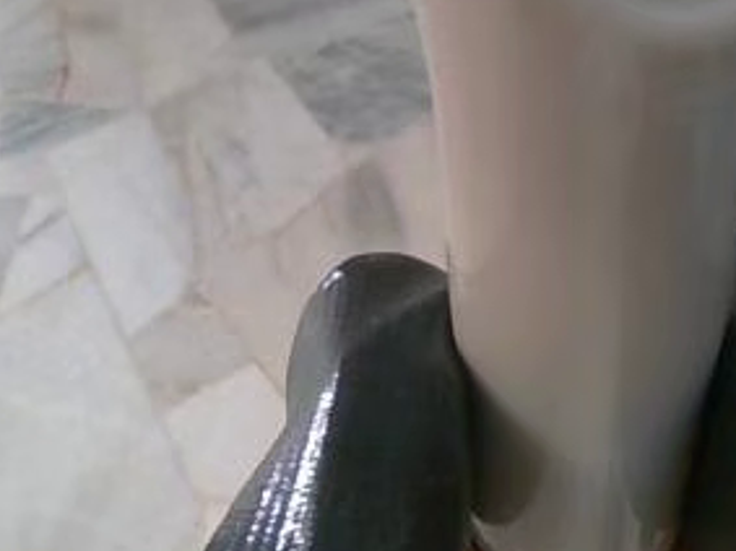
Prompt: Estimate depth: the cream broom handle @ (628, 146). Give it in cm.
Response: 6.2 cm.

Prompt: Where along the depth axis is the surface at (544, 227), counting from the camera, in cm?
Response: 6.6 cm.

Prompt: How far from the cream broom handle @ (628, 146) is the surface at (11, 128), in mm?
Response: 1440 mm.

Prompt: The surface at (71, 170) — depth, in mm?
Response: 1330 mm.

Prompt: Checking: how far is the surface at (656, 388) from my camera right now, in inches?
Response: 3.0 in.

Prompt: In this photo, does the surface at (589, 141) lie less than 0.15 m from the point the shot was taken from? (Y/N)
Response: Y.

